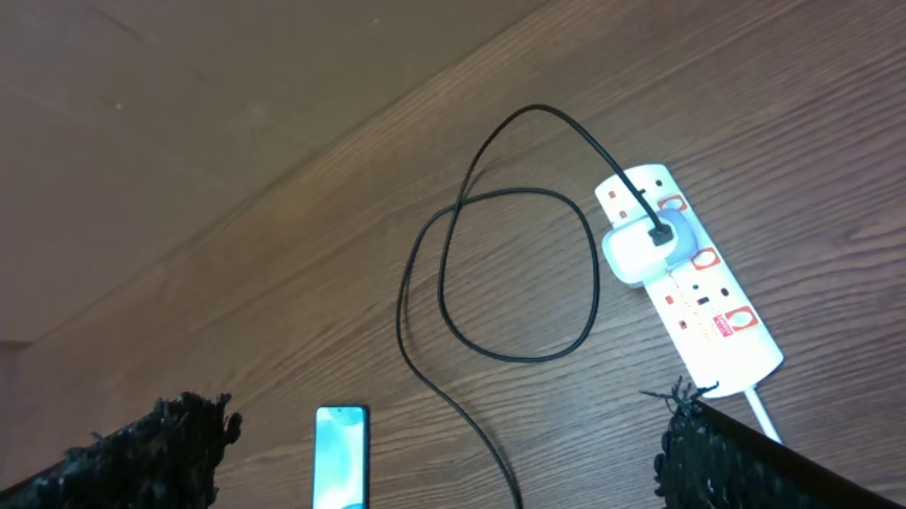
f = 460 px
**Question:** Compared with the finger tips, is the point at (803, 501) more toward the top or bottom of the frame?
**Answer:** bottom

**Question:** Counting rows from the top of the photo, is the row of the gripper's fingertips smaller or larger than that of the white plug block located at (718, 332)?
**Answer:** larger

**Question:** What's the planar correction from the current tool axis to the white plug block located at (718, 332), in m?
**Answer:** right: 0.211 and down: 0.136

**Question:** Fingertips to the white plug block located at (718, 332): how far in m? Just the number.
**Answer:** 0.342

